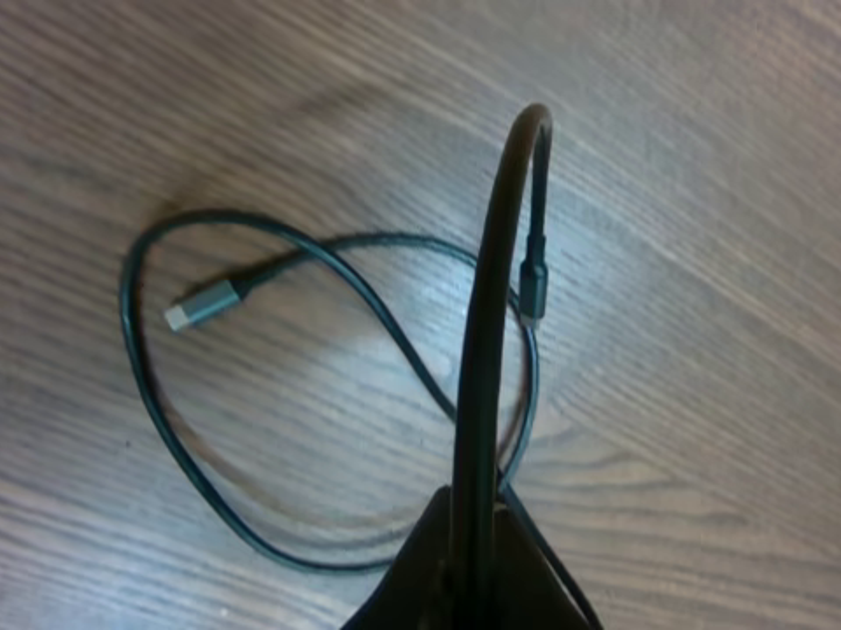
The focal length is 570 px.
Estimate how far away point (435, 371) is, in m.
0.247
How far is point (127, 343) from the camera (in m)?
0.216
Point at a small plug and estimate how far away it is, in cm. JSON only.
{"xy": [198, 307], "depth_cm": 21.8}
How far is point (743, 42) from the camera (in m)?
0.249
